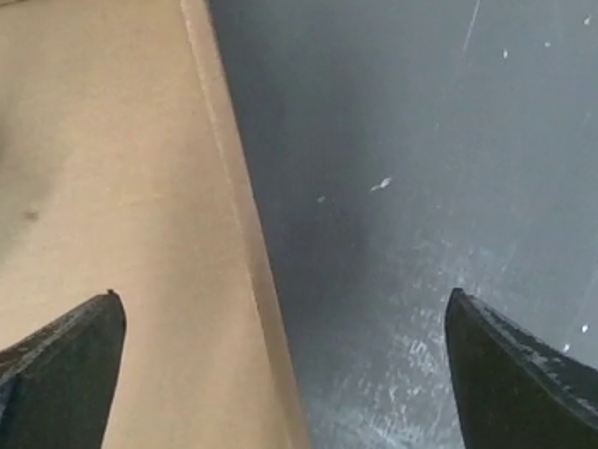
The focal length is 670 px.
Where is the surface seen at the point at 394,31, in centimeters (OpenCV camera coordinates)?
(2.9, -5.8, 20.2)

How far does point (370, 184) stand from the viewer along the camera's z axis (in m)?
0.205

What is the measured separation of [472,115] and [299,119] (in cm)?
5.3

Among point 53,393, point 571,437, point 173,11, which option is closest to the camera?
point 571,437

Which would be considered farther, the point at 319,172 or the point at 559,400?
the point at 319,172

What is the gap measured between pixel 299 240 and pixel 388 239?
0.027 meters

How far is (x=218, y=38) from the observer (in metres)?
0.200

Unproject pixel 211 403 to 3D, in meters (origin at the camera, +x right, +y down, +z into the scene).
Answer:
(-0.027, 0.055, 0.208)

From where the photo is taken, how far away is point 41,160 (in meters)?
0.201

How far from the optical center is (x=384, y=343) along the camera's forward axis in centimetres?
20.8

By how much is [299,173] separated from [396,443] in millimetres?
90

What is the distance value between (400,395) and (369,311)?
2.8 centimetres

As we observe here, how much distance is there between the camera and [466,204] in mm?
206

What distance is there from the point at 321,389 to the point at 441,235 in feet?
0.198

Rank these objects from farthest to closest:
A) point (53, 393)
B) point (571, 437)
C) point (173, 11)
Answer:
point (173, 11)
point (53, 393)
point (571, 437)

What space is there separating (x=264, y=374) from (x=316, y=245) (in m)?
0.043

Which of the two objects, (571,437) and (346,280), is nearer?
(571,437)

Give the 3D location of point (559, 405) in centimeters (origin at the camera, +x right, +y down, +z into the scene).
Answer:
(3.5, 2.4, 8.9)

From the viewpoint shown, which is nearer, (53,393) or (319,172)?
(53,393)

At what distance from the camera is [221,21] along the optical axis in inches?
7.88

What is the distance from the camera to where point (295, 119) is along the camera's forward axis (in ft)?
0.665

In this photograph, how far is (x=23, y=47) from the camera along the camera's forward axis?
19.9 centimetres

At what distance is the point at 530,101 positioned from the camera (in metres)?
0.204
